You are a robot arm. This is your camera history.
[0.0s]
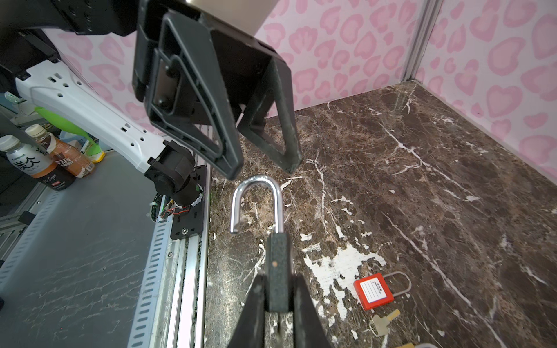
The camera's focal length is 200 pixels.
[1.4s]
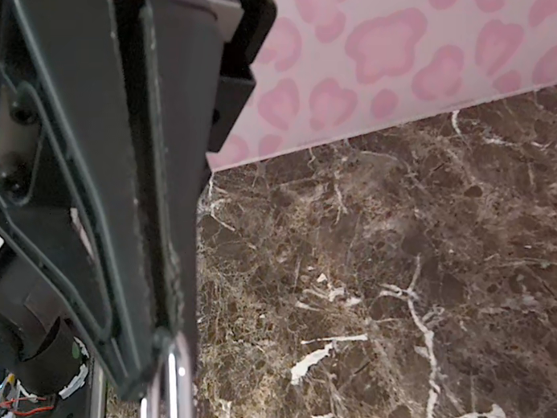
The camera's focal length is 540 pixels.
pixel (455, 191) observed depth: 0.593 meters
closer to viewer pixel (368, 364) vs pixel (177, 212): pixel (177, 212)
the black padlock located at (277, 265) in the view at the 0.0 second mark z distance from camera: 0.082 meters
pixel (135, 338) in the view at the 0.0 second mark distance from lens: 0.332 meters
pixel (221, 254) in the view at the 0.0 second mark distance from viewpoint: 0.400 meters
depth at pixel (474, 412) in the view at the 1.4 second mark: 0.417 meters
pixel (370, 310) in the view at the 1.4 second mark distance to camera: 0.497 meters
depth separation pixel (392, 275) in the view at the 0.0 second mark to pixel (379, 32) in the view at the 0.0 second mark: 0.284 meters
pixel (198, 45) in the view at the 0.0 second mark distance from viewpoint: 0.101 meters
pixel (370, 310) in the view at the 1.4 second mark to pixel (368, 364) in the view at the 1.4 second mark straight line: 0.054 meters
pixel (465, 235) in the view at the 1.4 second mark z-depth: 0.549 meters
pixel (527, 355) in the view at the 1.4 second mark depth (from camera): 0.448 meters
